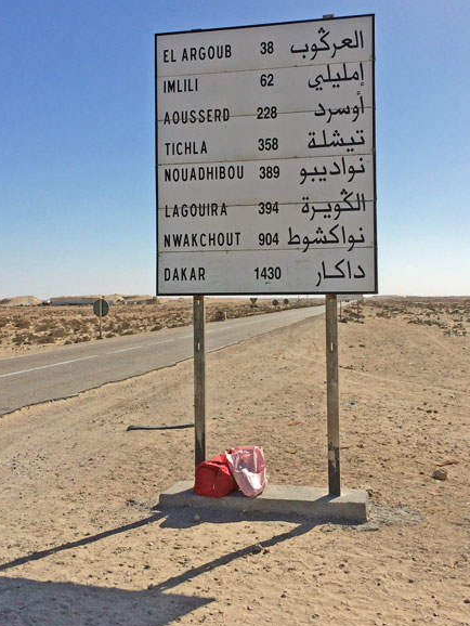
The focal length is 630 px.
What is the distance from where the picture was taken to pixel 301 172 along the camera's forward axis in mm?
6027

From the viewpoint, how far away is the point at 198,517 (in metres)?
5.84

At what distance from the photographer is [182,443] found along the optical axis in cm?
886

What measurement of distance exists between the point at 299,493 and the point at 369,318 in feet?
140

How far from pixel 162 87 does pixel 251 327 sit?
3258 centimetres

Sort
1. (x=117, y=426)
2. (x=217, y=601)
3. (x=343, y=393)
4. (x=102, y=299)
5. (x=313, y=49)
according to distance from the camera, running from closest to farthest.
1. (x=217, y=601)
2. (x=313, y=49)
3. (x=117, y=426)
4. (x=343, y=393)
5. (x=102, y=299)

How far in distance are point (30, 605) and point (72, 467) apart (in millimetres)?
3665

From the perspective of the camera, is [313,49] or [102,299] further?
[102,299]

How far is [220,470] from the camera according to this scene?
610 centimetres

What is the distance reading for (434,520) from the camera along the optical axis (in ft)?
18.7

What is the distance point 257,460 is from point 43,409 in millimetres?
6586

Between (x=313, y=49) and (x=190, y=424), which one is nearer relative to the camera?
(x=313, y=49)

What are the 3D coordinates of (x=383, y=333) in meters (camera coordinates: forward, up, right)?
(30.63, -0.95, 7.25)

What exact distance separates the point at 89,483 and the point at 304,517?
2555 mm

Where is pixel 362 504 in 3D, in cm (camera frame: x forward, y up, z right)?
(571, -170, 114)

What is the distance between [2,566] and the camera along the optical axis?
4.77m

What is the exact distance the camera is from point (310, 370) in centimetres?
1619

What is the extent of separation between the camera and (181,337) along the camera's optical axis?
31.3 meters

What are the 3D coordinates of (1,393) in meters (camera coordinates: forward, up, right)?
(13.57, -1.72, -5.02)

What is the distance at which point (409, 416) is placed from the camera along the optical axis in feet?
35.0

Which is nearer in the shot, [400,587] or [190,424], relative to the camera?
[400,587]

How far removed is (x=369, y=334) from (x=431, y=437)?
20.9 metres

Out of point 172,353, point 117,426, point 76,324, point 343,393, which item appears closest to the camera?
point 117,426
